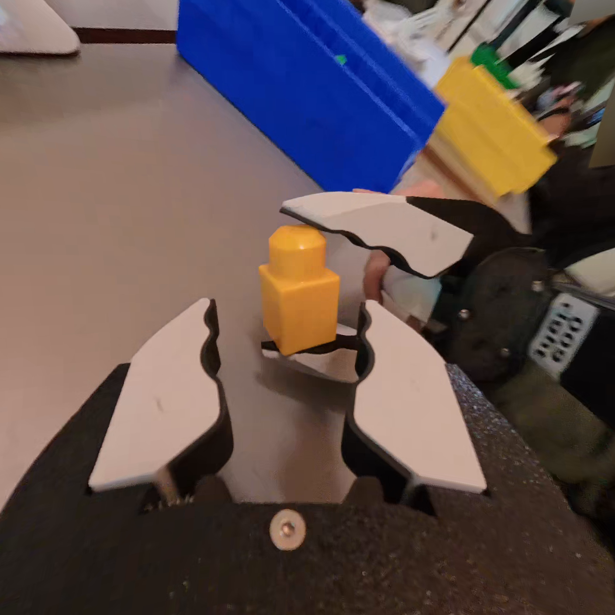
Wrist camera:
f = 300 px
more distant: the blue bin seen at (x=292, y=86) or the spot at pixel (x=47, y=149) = The blue bin seen at (x=292, y=86)
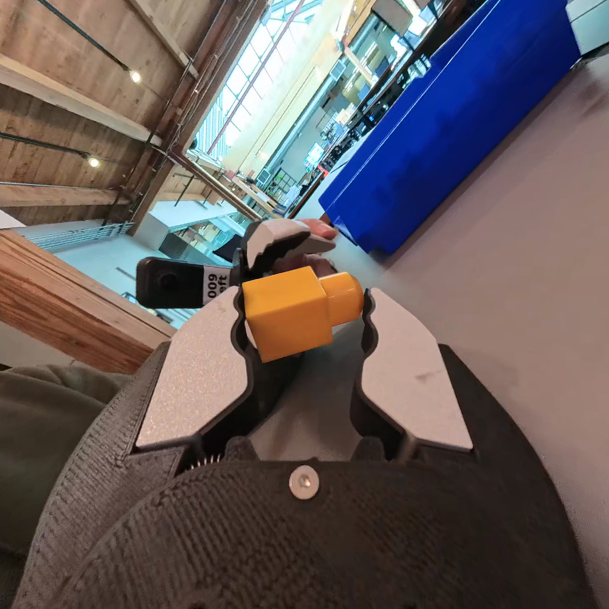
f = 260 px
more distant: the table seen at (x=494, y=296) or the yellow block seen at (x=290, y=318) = The table
